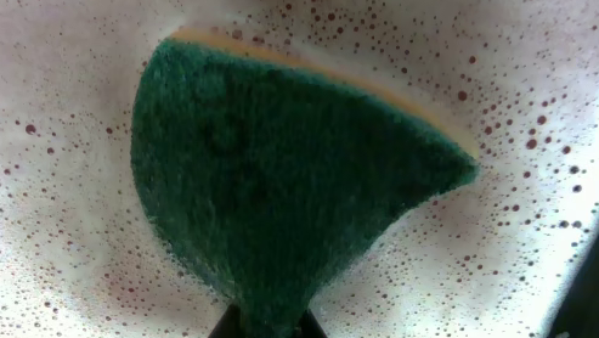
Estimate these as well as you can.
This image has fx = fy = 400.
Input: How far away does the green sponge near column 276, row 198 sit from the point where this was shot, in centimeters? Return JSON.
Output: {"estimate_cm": 8.3}
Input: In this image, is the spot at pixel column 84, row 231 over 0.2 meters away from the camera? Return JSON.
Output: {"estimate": false}
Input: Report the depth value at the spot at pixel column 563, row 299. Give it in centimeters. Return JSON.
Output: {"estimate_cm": 10.5}
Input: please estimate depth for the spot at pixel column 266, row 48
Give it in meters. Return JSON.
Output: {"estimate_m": 0.083}
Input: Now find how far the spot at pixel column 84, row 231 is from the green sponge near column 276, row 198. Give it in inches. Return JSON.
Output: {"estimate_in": 1.9}
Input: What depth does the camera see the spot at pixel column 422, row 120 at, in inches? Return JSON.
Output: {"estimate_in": 3.5}
